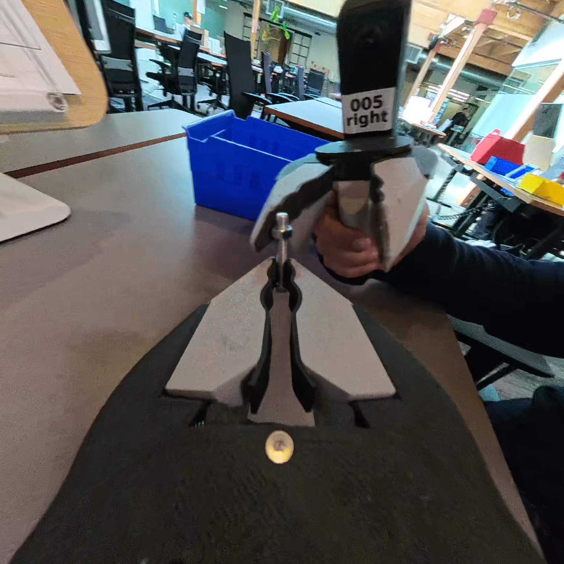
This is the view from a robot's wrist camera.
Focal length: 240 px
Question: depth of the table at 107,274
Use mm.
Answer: 226 mm

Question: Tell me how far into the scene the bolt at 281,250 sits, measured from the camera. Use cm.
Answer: 12.3 cm

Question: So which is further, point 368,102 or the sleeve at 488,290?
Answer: the sleeve at 488,290

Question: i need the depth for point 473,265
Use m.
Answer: 0.293 m

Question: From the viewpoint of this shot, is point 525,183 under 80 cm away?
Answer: no

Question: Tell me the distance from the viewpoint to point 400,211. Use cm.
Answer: 10.6 cm

